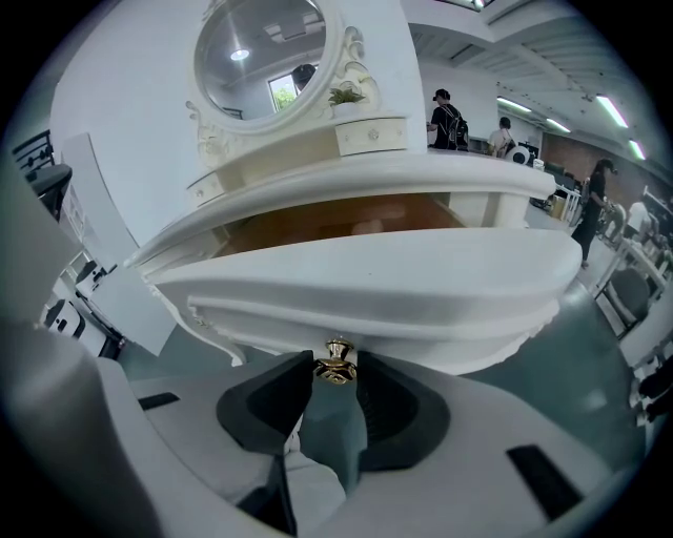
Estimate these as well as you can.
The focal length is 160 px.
- the point at column 212, row 186 depth from viewpoint: 39 cm
- depth reading for the point at column 451, row 168: 10 cm
- lens-to-point at column 196, row 261 distance: 24 cm
- the point at column 343, row 181 distance from lens: 13 cm
- depth at the point at column 415, row 188: 12 cm
- nearer of the point at column 402, row 179 and the point at column 252, row 195: the point at column 402, row 179
- distance the point at column 252, row 195 to the point at column 212, row 186: 44 cm
